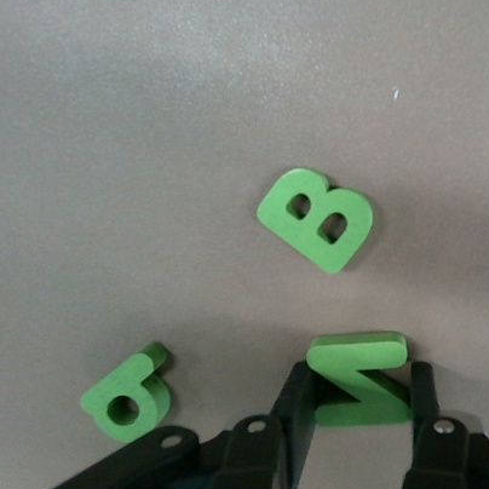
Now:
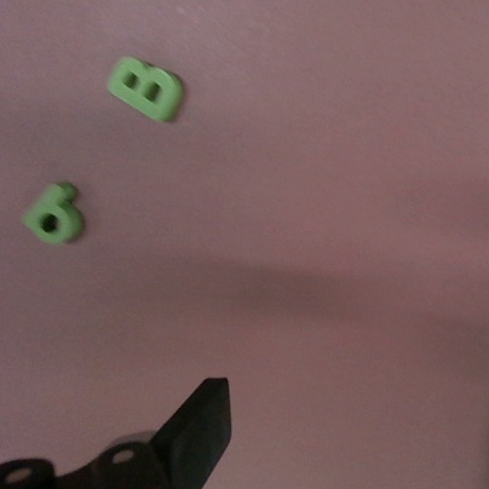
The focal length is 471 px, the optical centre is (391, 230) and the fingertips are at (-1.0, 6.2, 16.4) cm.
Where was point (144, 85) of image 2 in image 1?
[320, 214]
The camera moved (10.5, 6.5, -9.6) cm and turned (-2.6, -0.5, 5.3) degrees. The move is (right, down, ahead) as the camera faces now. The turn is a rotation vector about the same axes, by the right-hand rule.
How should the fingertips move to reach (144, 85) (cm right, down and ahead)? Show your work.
Same point in image 1: (320, 214)
Lens distortion: small
Corrected for the turn = (320, 214) rotated by (2.6, 0.5, -5.3) degrees = (322, 199)
Shift in x = 322 - 144 = 178 px
Pixels from centre = 322 - 391 = -69 px
Depth = (focal length × move right - pixels from centre × move ahead) / shift = (471 × 10.5 - (-69) × (-9.6)) / 178 = (4945.5 - 662.4) / 178 = 4283.1 / 178 = 24.1 cm
Right of the camera ≈ -12.8 cm
Down from the camera ≈ -7.5 cm
From the fingertips = (right, down, depth) - fingertips = (-12.8, -7.5, 24.1) - (-1.0, 6.2, 16.4) = (-11.8, -13.7, 7.7) cm
Between the fingers? no
